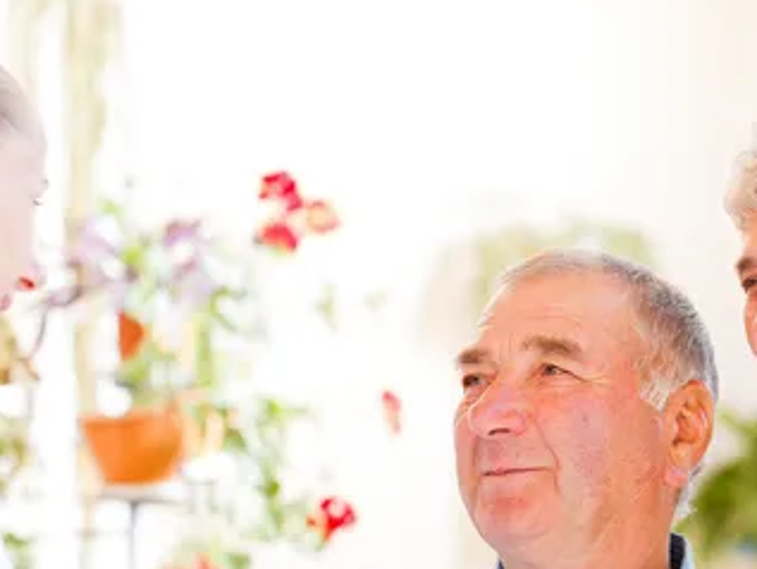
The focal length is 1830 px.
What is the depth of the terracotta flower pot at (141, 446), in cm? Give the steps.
Edges: (83, 439), (188, 439)
Real size ≈ 19.0 cm
Size in pixels = 188 - 83 = 105 px
Distance = focal length × real size / size in pixels = 1830 × 19.0 / 105 = 331.1 cm
